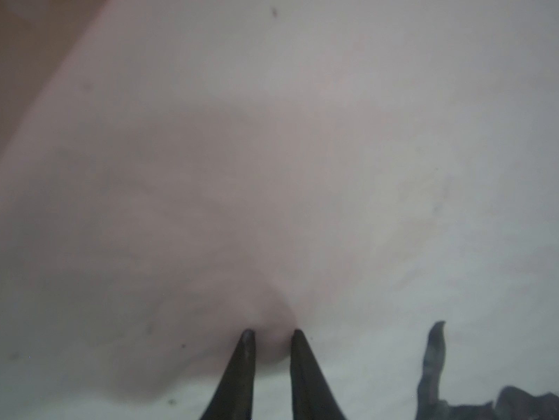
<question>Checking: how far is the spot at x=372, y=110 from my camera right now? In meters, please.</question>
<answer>About 0.085m.</answer>
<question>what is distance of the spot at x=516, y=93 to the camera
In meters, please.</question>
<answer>About 0.092m.</answer>
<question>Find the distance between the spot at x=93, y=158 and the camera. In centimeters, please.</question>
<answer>About 7.5cm.</answer>
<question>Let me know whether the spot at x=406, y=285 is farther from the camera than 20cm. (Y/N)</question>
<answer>N.</answer>
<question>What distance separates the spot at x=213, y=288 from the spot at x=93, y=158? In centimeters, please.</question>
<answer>About 5.8cm.</answer>
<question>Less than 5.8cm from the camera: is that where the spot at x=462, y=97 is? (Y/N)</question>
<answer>N.</answer>
